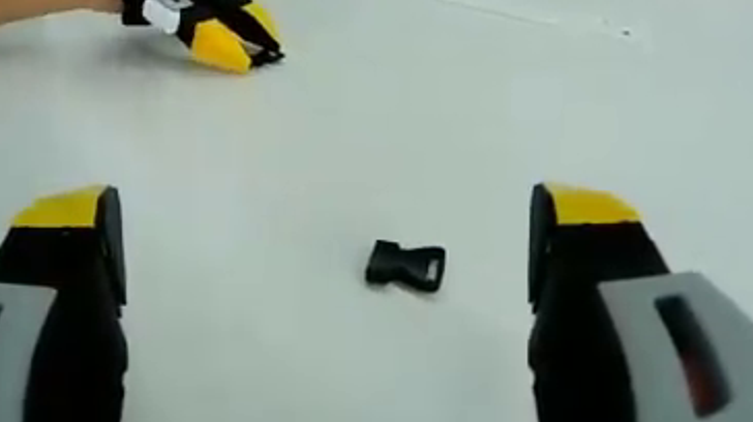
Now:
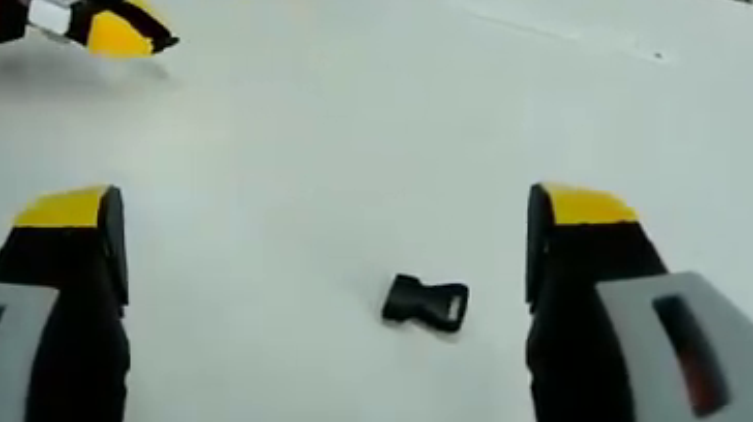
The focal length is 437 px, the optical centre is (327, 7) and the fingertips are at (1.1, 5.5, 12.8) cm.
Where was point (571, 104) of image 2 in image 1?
[547, 83]
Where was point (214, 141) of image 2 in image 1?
[204, 133]
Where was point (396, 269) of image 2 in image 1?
[376, 236]
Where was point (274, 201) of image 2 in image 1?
[260, 184]
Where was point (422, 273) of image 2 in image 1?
[401, 239]
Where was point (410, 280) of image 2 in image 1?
[390, 245]
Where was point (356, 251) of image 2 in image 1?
[339, 223]
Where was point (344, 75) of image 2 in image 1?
[322, 64]
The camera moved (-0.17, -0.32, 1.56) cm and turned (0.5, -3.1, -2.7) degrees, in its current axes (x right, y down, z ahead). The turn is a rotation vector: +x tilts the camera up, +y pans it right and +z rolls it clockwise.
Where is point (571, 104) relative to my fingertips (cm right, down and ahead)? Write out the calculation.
In image 1: (547, 83)
Lens distortion: too large to triangulate
Depth by eye: about 29.5 cm
Right of the camera: about 18.9 cm
Down from the camera: about 7.5 cm
Offset = (right, down, depth) - fingertips = (18.9, 7.5, 29.5) - (1.1, 5.5, 12.8) = (17.8, 2.0, 16.7) cm
Is that point where the fingertips would close? no
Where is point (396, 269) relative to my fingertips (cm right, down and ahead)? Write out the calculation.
In image 1: (376, 236)
Lens distortion: too large to triangulate
Depth by eye: about 15.2 cm
Right of the camera: about 2.8 cm
Down from the camera: about 10.6 cm
Offset = (right, down, depth) - fingertips = (2.8, 10.6, 15.2) - (1.1, 5.5, 12.8) = (1.7, 5.1, 2.4) cm
Is that point where the fingertips would close? no
